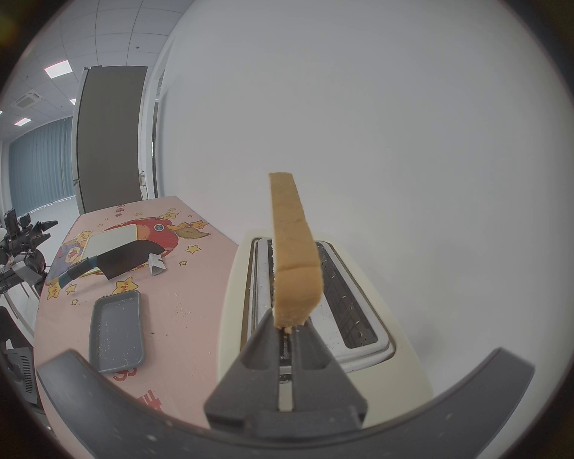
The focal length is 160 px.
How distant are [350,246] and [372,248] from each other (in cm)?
3.4

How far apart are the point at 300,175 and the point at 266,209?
4.26 inches

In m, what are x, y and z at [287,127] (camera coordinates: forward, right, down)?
(0.249, 0.002, -0.184)

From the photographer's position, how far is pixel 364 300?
0.111m

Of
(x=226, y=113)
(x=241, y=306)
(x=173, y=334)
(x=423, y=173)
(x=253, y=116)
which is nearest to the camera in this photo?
(x=241, y=306)

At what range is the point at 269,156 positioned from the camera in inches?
11.39

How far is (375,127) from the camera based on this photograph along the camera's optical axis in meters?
0.167

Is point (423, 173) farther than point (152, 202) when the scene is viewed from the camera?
No

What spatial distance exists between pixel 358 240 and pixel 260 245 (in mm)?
145

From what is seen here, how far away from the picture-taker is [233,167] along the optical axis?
37.2cm

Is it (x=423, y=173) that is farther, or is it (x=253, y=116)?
(x=253, y=116)

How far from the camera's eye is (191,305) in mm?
236

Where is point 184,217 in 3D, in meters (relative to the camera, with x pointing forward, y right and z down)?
(0.557, -0.411, -0.046)

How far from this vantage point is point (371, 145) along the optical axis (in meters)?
0.177

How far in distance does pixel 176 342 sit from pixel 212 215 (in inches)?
16.18

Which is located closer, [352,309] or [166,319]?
[352,309]

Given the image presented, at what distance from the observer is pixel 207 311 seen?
0.763ft

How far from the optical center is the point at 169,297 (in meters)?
0.237

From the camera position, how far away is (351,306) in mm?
105

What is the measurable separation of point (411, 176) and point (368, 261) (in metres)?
0.134

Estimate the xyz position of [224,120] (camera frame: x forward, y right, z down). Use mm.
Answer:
(360, -173, -303)

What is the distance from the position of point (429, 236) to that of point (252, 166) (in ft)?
1.126

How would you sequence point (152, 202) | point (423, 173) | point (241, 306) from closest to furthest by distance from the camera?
point (241, 306) < point (423, 173) < point (152, 202)
